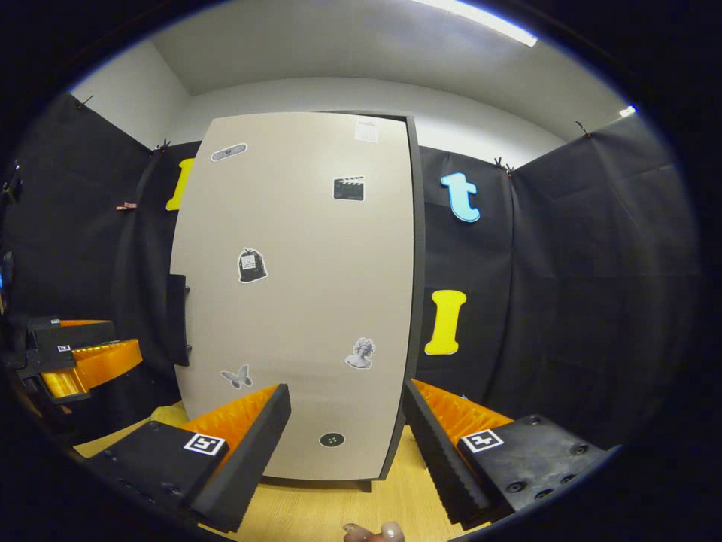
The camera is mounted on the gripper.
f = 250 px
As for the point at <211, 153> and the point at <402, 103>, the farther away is the point at <402, 103>.
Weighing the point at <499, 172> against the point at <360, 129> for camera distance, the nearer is the point at <360, 129>.
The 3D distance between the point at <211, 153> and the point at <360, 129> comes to 0.262m.
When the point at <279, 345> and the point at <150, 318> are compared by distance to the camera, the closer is the point at <279, 345>.
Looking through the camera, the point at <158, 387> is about 0.663m away.
